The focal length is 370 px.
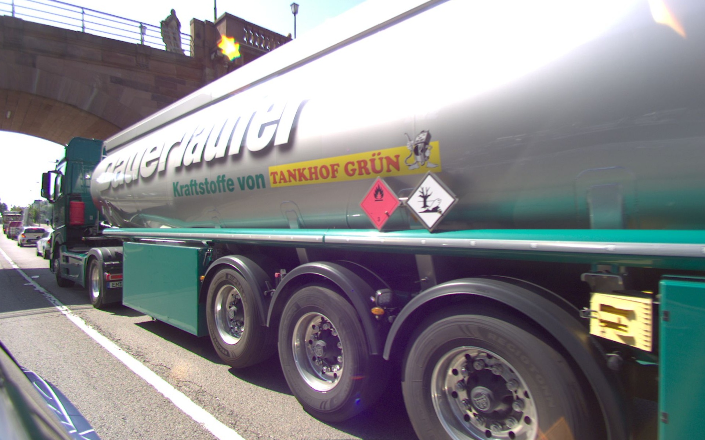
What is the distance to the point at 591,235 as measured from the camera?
65.4 inches

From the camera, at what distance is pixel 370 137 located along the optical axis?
2574mm

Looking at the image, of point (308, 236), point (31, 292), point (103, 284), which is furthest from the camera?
point (31, 292)

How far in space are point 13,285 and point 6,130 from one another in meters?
9.39

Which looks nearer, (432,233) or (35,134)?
(432,233)

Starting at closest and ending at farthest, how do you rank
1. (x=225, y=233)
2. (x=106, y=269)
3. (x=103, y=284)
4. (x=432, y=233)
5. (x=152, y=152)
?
(x=432, y=233)
(x=225, y=233)
(x=152, y=152)
(x=106, y=269)
(x=103, y=284)

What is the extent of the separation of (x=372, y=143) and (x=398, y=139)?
22cm

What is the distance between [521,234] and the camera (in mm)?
1896

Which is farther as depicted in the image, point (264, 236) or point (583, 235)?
point (264, 236)

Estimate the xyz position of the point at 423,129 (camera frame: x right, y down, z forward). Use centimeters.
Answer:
(48, -55, 233)

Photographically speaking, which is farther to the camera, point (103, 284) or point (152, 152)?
point (103, 284)

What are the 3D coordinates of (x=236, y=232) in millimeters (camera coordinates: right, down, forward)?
(-1077, 132, 3567)

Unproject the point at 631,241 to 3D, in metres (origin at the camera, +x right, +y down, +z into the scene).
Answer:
(1.21, 0.10, 1.55)

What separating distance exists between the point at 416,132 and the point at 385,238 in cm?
69

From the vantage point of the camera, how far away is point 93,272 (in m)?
6.95

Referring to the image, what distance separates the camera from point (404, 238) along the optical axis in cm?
229

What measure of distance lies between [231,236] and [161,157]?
2.47 metres

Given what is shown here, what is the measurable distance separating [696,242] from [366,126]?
6.09ft

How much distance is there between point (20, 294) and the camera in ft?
28.0

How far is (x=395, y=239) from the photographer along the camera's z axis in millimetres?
2317

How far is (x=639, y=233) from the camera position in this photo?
1.55 meters

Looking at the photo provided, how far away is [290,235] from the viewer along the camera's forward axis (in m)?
3.00

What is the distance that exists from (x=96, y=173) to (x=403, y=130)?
831 centimetres
